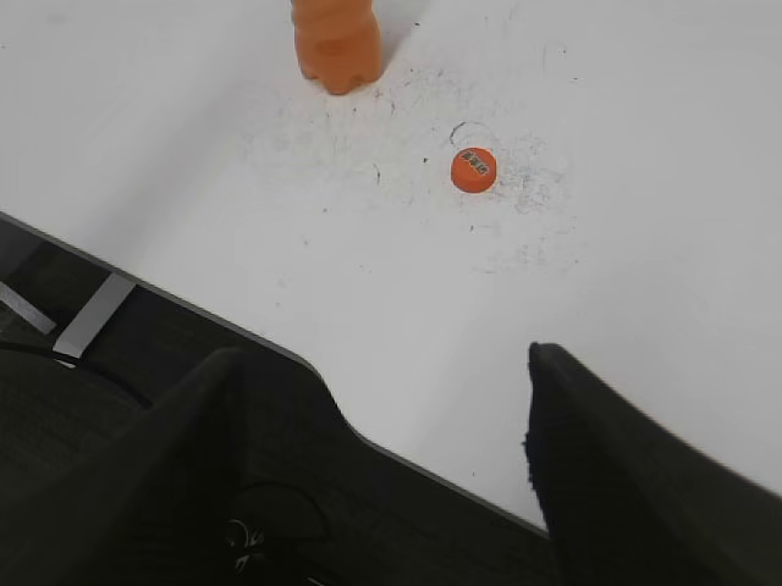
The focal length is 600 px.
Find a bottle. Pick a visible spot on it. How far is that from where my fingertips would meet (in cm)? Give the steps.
Where the fingertips would meet: at (388, 395), depth ≈ 12.1 cm
Bottle: at (337, 31), depth ≈ 39.8 cm
Ahead = object depth - fingertip depth = 39.8 - 12.1 = 27.7 cm
Right of the fingertips ≈ -3.6 cm
Down from the fingertips ≈ -18.3 cm
Total distance = √(ahead² + right² + down²) = √(27.7² + (-3.6)² + (-18.3)²) = 33.4 cm
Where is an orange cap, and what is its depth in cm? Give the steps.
Position in the image: (473, 170)
Edges: (451, 170), (496, 170)
Size in the image = 496 - 451 = 45 px
True size ≈ 2.9 cm
Distance from the camera = focal length · true size / size in the image = 600 · 2.9 / 45 = 38.7 cm
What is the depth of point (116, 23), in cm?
49.4
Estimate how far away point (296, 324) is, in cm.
35.3
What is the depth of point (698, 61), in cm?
44.3
